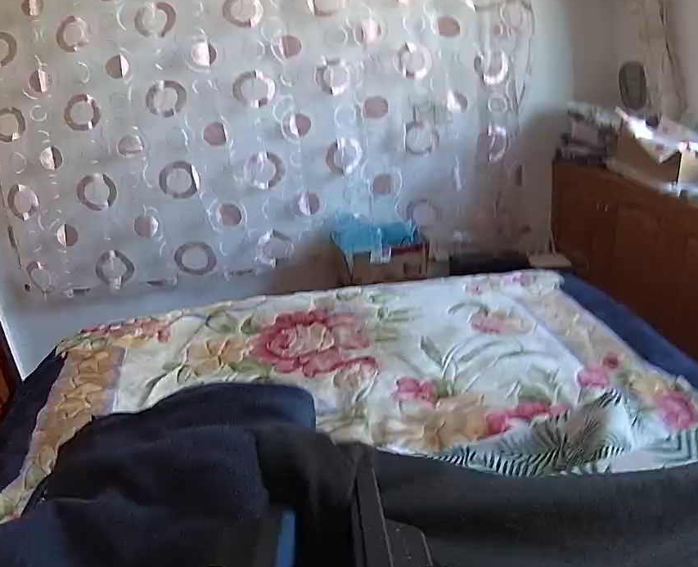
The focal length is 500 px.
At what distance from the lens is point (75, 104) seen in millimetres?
1610

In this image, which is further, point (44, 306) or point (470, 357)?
point (44, 306)

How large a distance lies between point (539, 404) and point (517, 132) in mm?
1497

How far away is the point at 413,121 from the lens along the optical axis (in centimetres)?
192.6

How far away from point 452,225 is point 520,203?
0.33m

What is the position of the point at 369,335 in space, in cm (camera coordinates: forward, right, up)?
(113.5, 4.6, -11.5)

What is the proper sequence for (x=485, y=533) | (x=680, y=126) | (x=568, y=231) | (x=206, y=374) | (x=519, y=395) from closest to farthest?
(x=485, y=533)
(x=519, y=395)
(x=206, y=374)
(x=680, y=126)
(x=568, y=231)

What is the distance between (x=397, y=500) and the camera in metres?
0.14

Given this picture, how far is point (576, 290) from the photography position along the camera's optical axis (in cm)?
135.8

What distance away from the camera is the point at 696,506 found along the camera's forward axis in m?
0.16

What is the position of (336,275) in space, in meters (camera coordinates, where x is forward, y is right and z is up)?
(2.047, -0.049, 0.033)

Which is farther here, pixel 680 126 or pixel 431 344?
pixel 680 126

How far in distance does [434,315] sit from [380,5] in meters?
1.27

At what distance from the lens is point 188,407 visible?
0.25 m

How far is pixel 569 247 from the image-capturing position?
6.862ft

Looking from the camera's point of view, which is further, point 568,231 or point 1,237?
point 568,231

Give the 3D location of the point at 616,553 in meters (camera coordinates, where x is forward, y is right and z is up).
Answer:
(0.140, 0.095, -0.089)

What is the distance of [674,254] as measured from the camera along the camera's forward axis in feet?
4.92

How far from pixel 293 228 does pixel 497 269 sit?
0.83 meters

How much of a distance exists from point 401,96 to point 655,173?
3.241 feet

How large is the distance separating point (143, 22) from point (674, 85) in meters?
2.09

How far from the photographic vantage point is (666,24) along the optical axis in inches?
64.11

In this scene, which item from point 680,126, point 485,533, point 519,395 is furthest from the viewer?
point 680,126
